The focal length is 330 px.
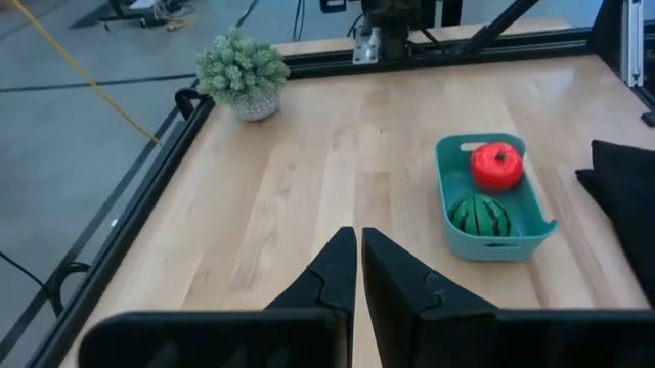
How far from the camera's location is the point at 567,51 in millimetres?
600

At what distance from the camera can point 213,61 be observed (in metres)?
0.527

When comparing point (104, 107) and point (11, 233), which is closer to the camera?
point (11, 233)

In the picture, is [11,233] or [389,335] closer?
[389,335]

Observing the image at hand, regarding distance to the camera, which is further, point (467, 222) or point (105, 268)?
point (105, 268)

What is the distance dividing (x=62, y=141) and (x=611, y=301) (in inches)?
121.09

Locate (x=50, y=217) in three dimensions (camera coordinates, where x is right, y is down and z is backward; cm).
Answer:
(-157.8, 17.1, -184.9)

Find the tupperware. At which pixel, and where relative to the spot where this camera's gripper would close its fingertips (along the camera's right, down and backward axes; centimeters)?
[527, 213], offset (20.8, 1.0, -25.5)

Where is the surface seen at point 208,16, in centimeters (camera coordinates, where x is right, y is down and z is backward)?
(-141.2, -197.3, -380.8)

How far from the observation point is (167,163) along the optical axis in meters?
0.538

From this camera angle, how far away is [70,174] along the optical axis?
210.2cm

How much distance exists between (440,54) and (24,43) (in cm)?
557.6

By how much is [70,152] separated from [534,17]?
2752mm

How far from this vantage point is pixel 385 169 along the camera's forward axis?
1.558ft

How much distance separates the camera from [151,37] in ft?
11.904

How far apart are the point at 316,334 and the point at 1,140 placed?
141.25 inches

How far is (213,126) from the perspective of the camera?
620mm

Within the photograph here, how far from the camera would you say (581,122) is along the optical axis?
1.580ft
